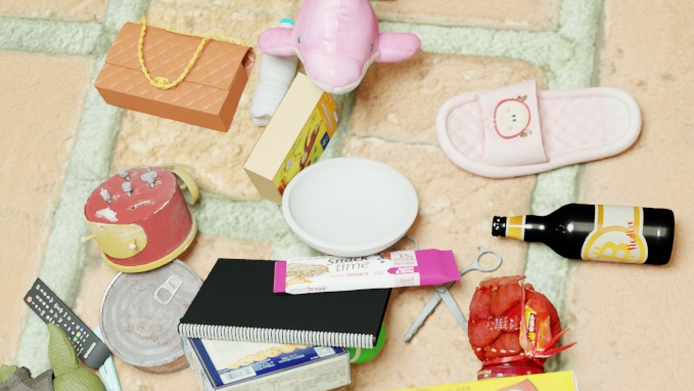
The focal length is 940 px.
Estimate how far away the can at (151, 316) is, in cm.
107.7
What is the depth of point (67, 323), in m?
1.10
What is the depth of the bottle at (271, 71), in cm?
113.2
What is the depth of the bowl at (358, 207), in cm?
104.8
